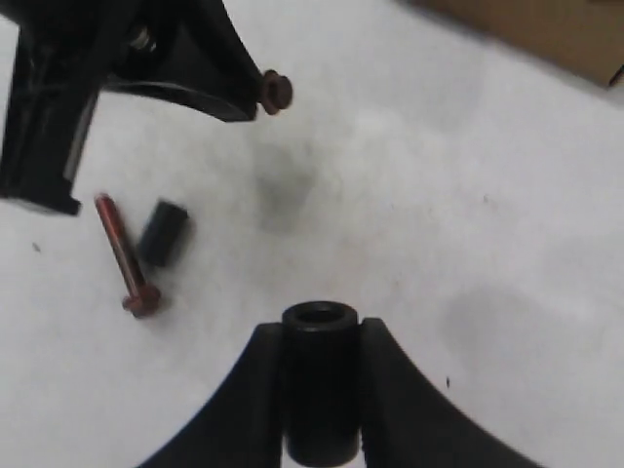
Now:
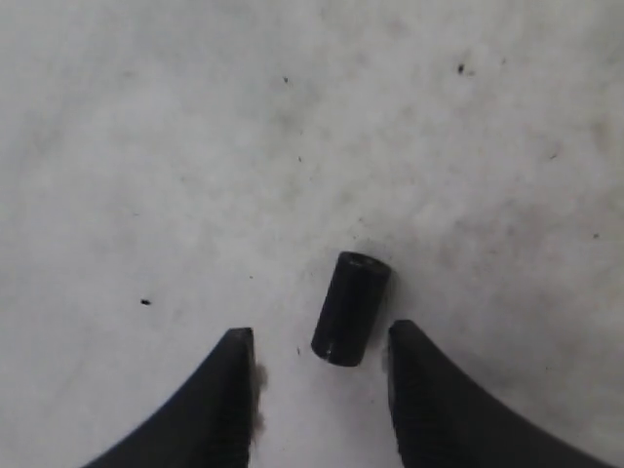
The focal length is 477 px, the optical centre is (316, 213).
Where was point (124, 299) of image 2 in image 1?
out of view
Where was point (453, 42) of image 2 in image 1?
out of view
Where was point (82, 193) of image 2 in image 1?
out of view
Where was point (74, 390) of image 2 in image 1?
out of view
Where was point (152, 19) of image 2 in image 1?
out of view
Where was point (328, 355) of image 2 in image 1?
moved
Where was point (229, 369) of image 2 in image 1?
on the gripper
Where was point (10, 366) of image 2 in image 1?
out of view
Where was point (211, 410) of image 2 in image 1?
on the gripper
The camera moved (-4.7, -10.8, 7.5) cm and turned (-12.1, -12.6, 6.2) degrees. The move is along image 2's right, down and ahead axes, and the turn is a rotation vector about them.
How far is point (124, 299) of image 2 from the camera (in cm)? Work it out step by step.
In image 1: out of view, so can't triangulate
Depth ≈ 19.1 cm
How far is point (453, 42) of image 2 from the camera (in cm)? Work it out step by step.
In image 1: out of view, so can't triangulate
Depth ≈ 15.3 cm
